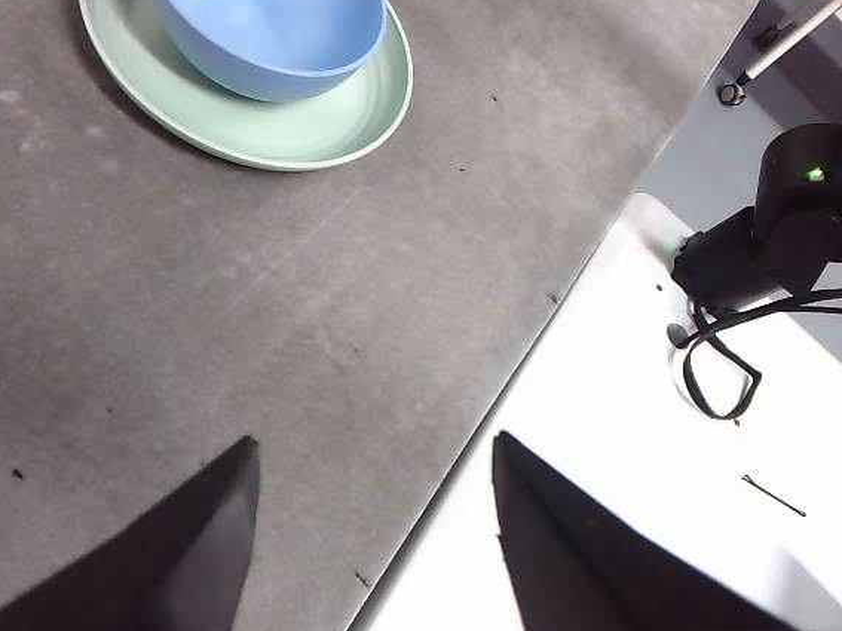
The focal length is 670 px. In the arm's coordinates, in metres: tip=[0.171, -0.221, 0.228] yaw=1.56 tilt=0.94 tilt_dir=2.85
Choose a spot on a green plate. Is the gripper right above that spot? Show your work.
Green plate: at (331, 128)
Spot straight below the gripper: (206, 589)
Error right in the image: about 0.042 m
Error up in the image: about 0.267 m
Image right, in the arm's axes = (cos(yaw), sin(yaw)) = (cos(1.56), sin(1.56)) = (0.011, 1.000)
Image up, in the arm's axes = (-sin(yaw), cos(yaw)) = (-1.000, 0.011)
Move = error right * image right + error up * image up = 0.042 * (0.011, 1.000) + 0.267 * (-1.000, 0.011) = (-0.267, 0.045) m
Goal = tip + move = (0.171, -0.221) + (-0.267, 0.045) = (-0.096, -0.176) m
Length of the move = sqrt((-0.267)^2 + 0.045^2) = 0.271 m
Lined up (within 0.02 m)? 0.271 >= 0.02, so no
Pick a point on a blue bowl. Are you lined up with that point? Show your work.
Blue bowl: at (275, 15)
Spot straight below the gripper: (206, 589)
Error right in the image: about -0.003 m
Error up in the image: about 0.338 m
Image right, in the arm's axes = (cos(yaw), sin(yaw)) = (cos(1.56), sin(1.56)) = (0.011, 1.000)
Image up, in the arm's axes = (-sin(yaw), cos(yaw)) = (-1.000, 0.011)
Move = error right * image right + error up * image up = -0.003 * (0.011, 1.000) + 0.338 * (-1.000, 0.011) = (-0.338, 0.001) m
Goal = tip + move = (0.171, -0.221) + (-0.338, 0.001) = (-0.167, -0.220) m
Length of the move = sqrt((-0.338)^2 + 0.001^2) = 0.338 m
Lined up (within 0.02 m)? 0.338 >= 0.02, so no
